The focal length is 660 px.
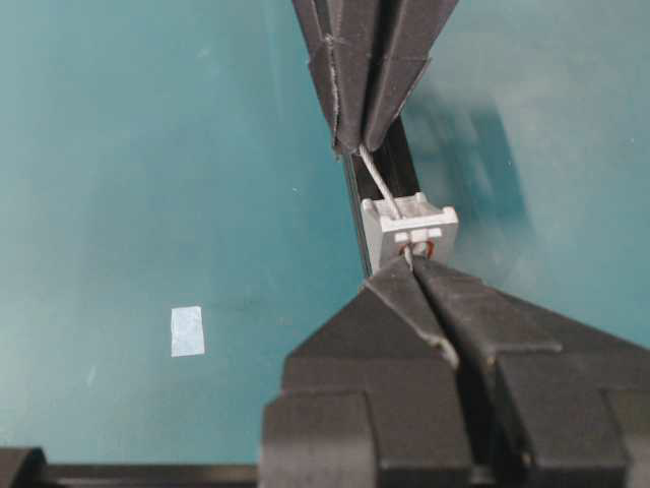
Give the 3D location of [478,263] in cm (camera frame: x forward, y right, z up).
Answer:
(23.2, 5.5, -0.4)

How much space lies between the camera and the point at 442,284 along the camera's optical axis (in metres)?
0.124

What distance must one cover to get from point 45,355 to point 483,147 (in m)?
0.178

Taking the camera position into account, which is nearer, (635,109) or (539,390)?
(539,390)

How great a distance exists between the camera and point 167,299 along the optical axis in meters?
0.228

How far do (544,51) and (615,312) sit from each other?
0.428 ft

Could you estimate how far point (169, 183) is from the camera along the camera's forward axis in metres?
0.256

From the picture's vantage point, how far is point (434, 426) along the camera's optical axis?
0.238 feet

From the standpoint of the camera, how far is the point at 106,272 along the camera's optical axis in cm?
23.5

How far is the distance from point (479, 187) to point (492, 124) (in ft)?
0.111

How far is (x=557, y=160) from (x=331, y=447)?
21.7 centimetres

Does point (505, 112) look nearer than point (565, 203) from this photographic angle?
No

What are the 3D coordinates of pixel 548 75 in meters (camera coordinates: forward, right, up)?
(0.283, 0.098, 0.076)

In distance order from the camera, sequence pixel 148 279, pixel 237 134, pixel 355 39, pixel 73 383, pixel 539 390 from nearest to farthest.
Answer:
pixel 539 390 < pixel 355 39 < pixel 73 383 < pixel 148 279 < pixel 237 134

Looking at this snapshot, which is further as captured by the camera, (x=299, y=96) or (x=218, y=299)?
(x=299, y=96)

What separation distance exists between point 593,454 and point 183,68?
0.857 ft

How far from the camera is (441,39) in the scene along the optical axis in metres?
0.297

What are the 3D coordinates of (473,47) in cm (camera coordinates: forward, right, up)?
(29.4, 6.8, 9.2)

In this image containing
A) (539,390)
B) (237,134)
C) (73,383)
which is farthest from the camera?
(237,134)

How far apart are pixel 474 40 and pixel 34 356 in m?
0.223

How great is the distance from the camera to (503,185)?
0.823ft

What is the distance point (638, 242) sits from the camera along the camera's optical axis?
0.235 meters

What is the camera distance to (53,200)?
25.3cm
